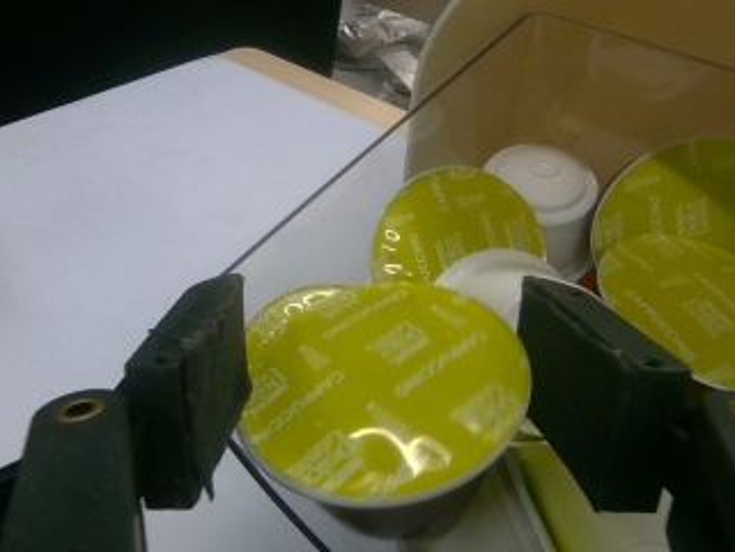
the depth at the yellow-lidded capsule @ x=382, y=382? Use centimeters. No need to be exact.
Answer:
10cm, roughly.
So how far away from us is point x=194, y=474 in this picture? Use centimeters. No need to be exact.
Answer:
It's 7cm away.
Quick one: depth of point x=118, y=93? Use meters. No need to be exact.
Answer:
Roughly 0.45m from the viewpoint.
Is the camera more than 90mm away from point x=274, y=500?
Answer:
yes
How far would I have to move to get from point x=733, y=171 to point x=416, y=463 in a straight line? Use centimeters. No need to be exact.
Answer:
approx 12cm
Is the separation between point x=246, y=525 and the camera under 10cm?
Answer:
no
